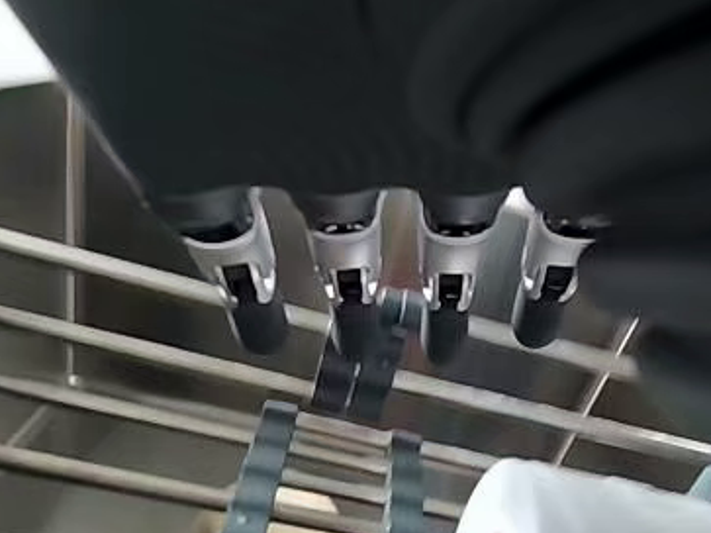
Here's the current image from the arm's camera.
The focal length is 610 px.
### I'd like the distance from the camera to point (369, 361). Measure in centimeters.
17.1 cm

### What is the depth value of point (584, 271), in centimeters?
7.1 cm

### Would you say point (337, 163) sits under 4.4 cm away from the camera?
no

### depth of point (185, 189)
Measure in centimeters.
10.2 cm

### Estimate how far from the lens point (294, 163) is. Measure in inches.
3.6 in

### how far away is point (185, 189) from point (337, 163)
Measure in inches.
1.1 in

